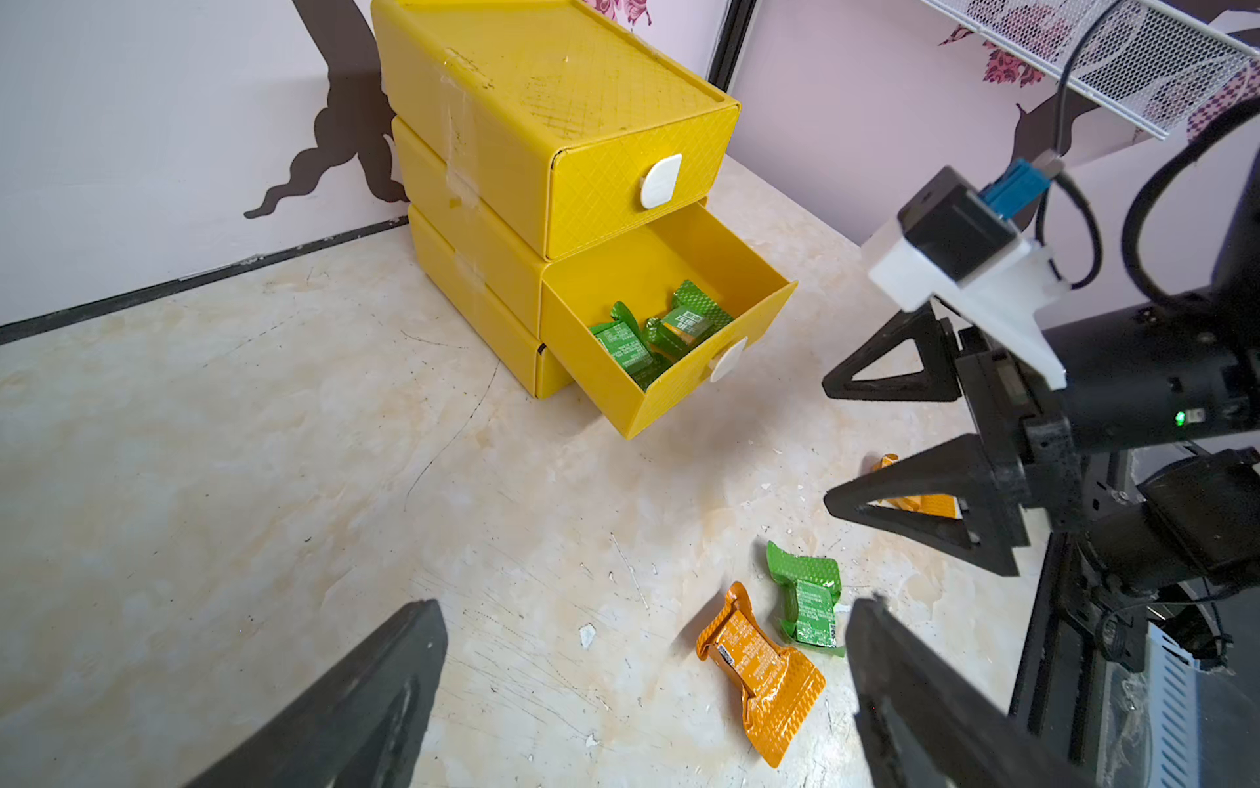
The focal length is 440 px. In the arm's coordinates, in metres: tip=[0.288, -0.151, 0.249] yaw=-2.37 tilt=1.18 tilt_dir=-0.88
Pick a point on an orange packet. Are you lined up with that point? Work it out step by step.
Orange packet: at (776, 677)
Spot straight below the gripper: (563, 724)
Offset right in the picture ≈ 0.143 m
Offset up in the picture ≈ 0.025 m
Picture right, in the arm's axes = (cos(yaw), sin(yaw)) = (cos(-2.37), sin(-2.37)) = (-0.717, -0.697)
Picture up, in the arm's axes = (-sin(yaw), cos(yaw)) = (0.697, -0.717)
Move = offset right × picture right + offset up × picture up = 0.143 × (-0.717, -0.697) + 0.025 × (0.697, -0.717) = (-0.085, -0.118) m
Goal = tip + move = (0.288, -0.151) + (-0.085, -0.118) = (0.203, -0.269) m
Distance to move = √((-0.085)² + (-0.118)²) = 0.145 m
Lined up (within 0.02 m)? 0.145 ≥ 0.02, so no
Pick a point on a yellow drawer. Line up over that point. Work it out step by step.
Yellow drawer: at (518, 349)
Spot straight below the gripper: (563, 724)
Offset right in the picture ≈ -0.063 m
Offset up in the picture ≈ 0.230 m
Picture right, in the arm's axes = (cos(yaw), sin(yaw)) = (cos(-2.37), sin(-2.37)) = (-0.717, -0.697)
Picture up, in the arm's axes = (-sin(yaw), cos(yaw)) = (0.697, -0.717)
Move = offset right × picture right + offset up × picture up = -0.063 × (-0.717, -0.697) + 0.230 × (0.697, -0.717) = (0.205, -0.121) m
Goal = tip + move = (0.288, -0.151) + (0.205, -0.121) = (0.493, -0.272) m
Distance to move = √(0.205² + (-0.121)²) = 0.238 m
Lined up to begin with (within 0.02 m)? 0.238 ≥ 0.02, so no
